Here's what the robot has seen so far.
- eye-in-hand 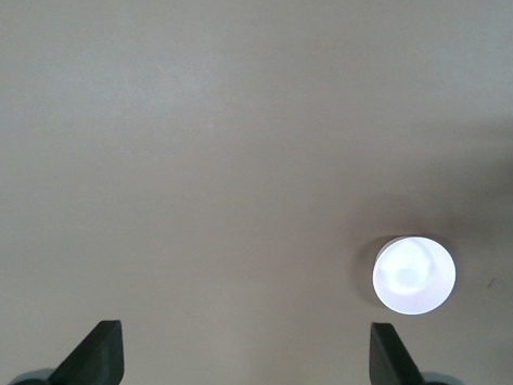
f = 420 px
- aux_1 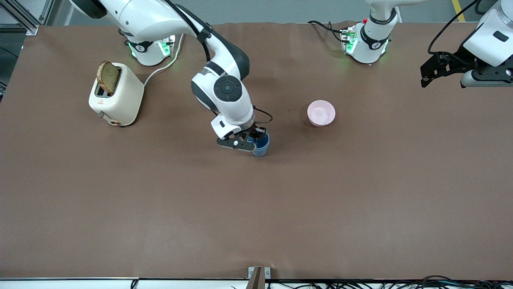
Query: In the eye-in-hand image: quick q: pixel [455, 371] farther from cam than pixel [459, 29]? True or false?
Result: true
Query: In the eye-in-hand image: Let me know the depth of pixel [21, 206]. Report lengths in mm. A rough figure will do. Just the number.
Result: 675
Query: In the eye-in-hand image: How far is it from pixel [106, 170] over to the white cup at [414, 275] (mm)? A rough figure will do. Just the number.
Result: 501
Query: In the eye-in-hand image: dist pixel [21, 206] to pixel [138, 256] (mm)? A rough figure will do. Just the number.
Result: 201
